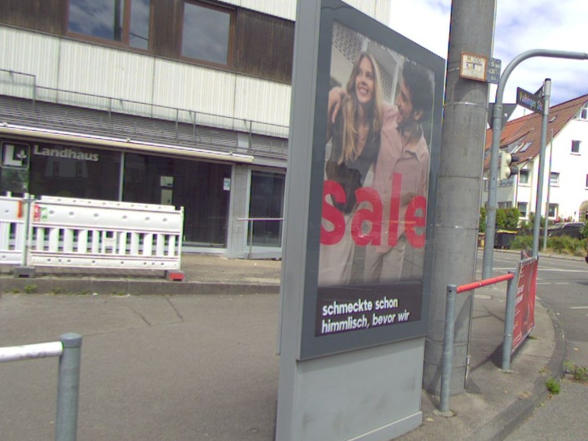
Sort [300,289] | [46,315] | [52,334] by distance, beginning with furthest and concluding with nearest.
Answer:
[46,315] → [52,334] → [300,289]

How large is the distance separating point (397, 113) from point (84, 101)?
36.8 feet

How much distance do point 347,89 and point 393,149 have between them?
0.56 m

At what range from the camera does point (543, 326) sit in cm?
802

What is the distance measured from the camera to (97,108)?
44.7 ft

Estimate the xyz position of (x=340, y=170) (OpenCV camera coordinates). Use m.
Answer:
(0.27, -0.27, 3.34)

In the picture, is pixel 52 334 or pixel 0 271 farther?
pixel 0 271

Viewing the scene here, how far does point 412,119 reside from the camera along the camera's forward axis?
386cm

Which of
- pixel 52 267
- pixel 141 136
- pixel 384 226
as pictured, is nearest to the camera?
pixel 384 226

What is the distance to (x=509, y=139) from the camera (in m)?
58.0

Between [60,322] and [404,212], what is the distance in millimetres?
4418

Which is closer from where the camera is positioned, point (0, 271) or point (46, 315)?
point (46, 315)

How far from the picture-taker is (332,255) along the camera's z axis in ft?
10.9

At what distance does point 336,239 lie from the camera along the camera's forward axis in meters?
3.34

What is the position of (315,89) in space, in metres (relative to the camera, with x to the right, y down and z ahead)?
(0.12, -0.67, 3.14)

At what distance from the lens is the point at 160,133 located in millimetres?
14250

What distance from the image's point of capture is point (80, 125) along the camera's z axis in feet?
43.7

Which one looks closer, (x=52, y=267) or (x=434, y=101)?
(x=434, y=101)

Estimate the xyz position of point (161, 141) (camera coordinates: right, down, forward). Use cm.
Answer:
(-305, -177, 1397)

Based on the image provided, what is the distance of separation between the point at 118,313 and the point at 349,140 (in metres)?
4.82

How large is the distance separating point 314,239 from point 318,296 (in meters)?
0.32

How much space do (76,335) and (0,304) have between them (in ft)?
6.16

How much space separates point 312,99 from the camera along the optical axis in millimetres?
3188
